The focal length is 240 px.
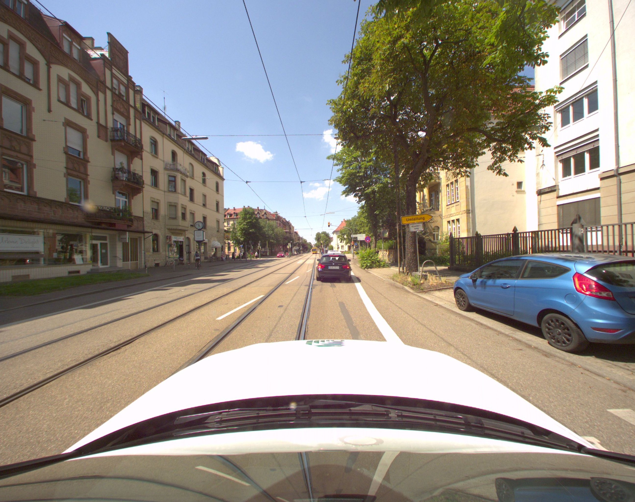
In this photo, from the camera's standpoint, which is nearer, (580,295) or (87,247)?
(580,295)

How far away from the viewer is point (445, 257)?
69.6 feet

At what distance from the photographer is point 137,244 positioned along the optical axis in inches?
921

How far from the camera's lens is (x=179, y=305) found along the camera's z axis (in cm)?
705

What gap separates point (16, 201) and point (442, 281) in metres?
23.5

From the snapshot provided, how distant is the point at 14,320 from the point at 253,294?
232 inches

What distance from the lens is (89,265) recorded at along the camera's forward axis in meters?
18.1

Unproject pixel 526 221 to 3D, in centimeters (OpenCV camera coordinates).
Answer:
(1980, -271, 2299)

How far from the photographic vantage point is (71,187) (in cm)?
1738

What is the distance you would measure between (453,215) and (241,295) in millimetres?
24362

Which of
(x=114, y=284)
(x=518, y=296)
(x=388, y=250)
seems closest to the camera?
(x=518, y=296)

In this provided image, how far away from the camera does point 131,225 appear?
22.3 m

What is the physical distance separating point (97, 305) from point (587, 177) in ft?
75.0

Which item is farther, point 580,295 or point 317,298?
point 317,298

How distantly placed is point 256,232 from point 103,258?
136 ft

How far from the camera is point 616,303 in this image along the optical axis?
325 centimetres

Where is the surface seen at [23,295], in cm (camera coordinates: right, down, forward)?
(-1178, 179, 937)

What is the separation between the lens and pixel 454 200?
24912 mm

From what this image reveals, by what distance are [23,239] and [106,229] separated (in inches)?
187

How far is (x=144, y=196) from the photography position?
24.2 m

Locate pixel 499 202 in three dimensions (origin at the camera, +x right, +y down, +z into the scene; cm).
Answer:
(1713, -451, 2291)

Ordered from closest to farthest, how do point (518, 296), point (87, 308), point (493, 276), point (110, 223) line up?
point (518, 296) < point (493, 276) < point (87, 308) < point (110, 223)
